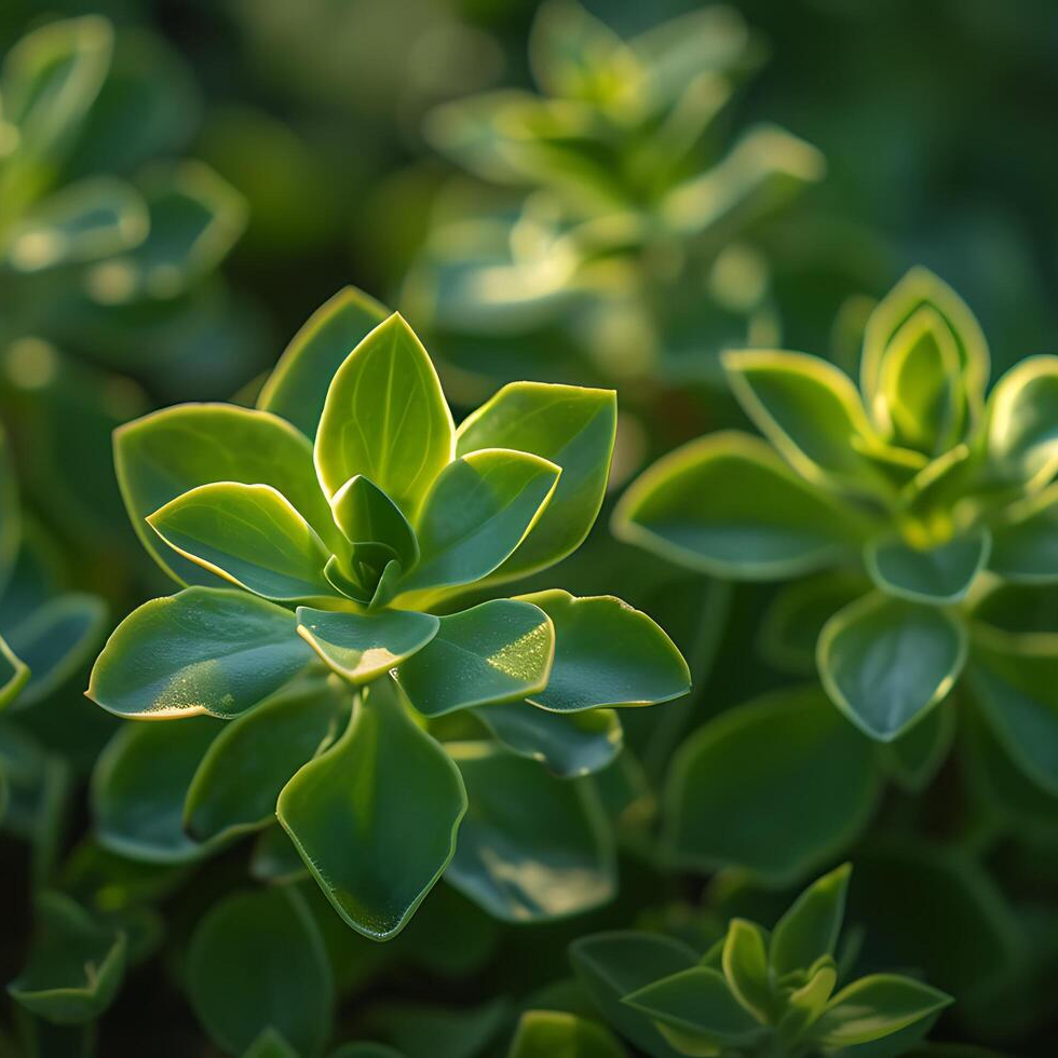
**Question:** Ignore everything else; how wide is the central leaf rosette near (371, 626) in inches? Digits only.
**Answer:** 3.2

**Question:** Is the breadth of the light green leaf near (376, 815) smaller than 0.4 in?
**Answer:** nope

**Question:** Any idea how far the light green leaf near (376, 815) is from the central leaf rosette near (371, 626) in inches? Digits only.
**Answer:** 1.0

